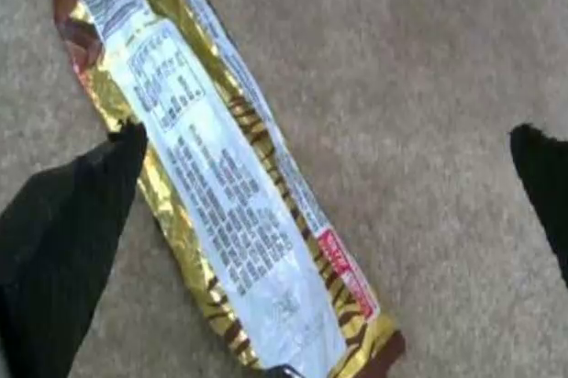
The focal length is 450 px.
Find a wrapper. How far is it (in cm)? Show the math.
Location: (220, 176)
Endpoints: (149, 207), (282, 133)
Size in the image = √((282 − 149)² + (207 − 133)²) = 152 px
Real size ≈ 6.5 cm
Depth = focal length × real size / size in the image = 450 × 6.5 / 152 = 19.2 cm
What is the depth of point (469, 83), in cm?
28.0
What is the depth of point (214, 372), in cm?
16.8
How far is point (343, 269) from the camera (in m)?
0.194
